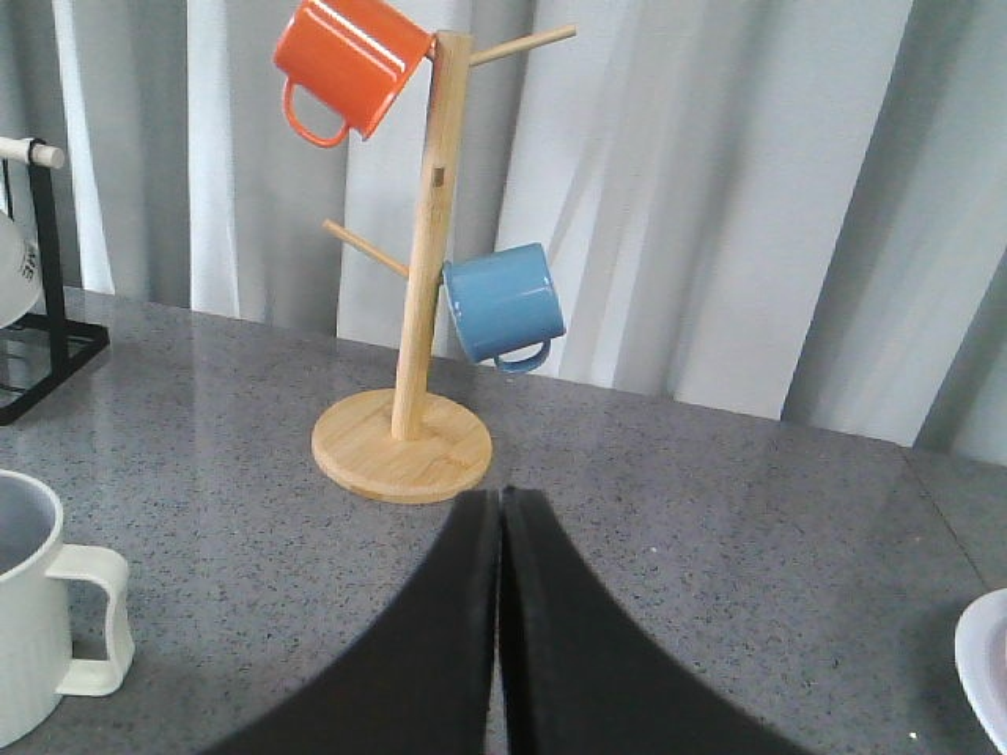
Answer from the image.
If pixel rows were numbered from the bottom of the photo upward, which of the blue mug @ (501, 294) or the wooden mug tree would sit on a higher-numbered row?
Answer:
the blue mug
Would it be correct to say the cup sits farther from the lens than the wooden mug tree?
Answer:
no
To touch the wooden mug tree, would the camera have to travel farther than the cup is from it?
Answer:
yes
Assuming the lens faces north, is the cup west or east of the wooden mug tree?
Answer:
west
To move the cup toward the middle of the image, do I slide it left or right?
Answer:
right
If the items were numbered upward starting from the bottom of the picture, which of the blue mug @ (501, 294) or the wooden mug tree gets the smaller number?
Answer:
the wooden mug tree
